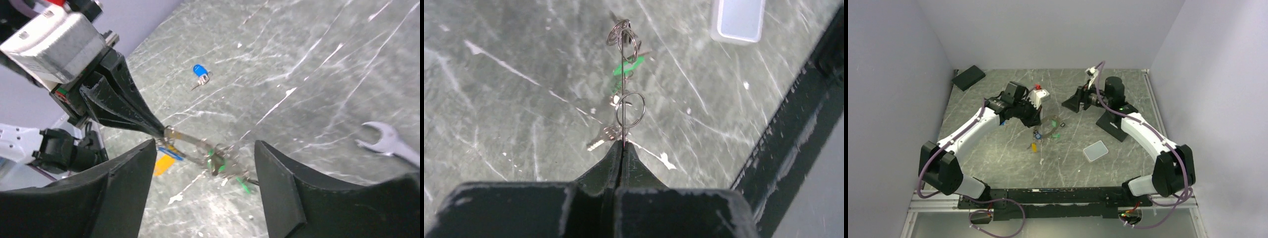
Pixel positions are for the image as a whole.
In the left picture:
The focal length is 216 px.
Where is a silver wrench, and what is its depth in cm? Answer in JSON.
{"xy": [391, 141], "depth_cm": 29.0}
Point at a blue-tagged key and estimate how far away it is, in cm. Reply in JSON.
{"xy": [199, 71], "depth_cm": 51.8}
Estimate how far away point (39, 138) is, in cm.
43.9
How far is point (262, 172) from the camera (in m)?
0.128
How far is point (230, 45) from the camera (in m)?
0.512
